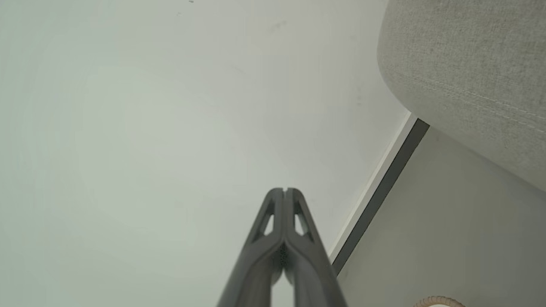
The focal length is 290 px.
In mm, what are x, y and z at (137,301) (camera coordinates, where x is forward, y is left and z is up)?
(829, 397, -431)

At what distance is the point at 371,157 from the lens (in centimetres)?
72.7

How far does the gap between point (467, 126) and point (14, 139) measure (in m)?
0.810

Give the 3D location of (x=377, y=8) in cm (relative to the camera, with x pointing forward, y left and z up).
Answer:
(59.8, -21.1, 29.2)

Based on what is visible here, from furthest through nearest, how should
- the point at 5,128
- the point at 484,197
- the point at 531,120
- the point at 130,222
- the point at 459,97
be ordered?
the point at 130,222
the point at 5,128
the point at 484,197
the point at 459,97
the point at 531,120

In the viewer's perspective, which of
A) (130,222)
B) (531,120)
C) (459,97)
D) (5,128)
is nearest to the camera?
(531,120)

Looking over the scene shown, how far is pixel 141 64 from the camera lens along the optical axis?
599 mm

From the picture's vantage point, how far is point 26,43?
56.4 cm

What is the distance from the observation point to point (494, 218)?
486mm

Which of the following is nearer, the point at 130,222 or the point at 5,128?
the point at 5,128

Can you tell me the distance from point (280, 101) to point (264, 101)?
3.4cm

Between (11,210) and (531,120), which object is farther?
(11,210)

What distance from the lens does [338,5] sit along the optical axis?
0.590 m

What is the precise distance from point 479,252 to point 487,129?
394mm

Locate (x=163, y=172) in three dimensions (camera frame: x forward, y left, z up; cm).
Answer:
(68.8, 25.3, -4.4)

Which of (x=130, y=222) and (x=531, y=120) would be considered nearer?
(x=531, y=120)

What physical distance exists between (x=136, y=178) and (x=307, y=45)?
48.3cm

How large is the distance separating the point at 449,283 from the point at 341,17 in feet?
1.869

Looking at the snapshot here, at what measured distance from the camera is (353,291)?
2.601 feet

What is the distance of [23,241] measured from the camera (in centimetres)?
71.9

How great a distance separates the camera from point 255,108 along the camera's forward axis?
651mm

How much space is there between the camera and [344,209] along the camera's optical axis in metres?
0.780

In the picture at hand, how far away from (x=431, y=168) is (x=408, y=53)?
1.481 feet
